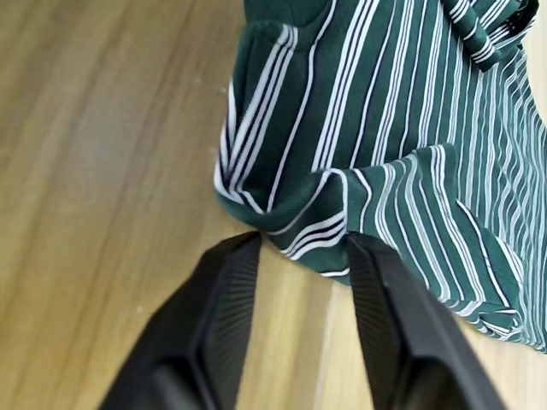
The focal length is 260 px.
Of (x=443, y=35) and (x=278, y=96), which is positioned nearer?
(x=278, y=96)

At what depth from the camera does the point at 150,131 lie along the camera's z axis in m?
0.098

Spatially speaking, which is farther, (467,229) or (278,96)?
(467,229)

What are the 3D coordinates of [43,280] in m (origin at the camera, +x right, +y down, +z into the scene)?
(-0.076, 0.020, 0.084)

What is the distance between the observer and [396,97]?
0.160 m

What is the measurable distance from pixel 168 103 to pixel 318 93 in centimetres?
6.6

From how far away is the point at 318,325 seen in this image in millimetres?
134

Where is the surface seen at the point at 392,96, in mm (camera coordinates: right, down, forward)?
(70, -74, 158)

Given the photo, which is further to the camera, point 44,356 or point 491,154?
point 491,154

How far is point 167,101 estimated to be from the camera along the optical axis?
0.101 m

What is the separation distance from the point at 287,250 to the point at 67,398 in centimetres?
9.3

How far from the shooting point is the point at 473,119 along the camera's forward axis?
0.230 meters

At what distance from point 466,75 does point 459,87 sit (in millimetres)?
24

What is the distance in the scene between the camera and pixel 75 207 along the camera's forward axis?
8.7 cm

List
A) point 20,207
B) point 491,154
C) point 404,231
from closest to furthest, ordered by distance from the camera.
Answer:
point 20,207 → point 404,231 → point 491,154

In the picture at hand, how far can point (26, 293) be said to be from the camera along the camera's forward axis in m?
0.083

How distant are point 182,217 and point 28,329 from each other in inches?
2.35

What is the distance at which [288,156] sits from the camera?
11.3 centimetres

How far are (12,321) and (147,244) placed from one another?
46mm

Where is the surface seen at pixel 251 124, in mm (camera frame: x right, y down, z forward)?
(-10, -39, 107)

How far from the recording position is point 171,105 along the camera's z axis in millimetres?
102

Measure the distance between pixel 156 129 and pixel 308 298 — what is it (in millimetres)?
102

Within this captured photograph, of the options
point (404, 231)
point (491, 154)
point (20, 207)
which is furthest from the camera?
point (491, 154)
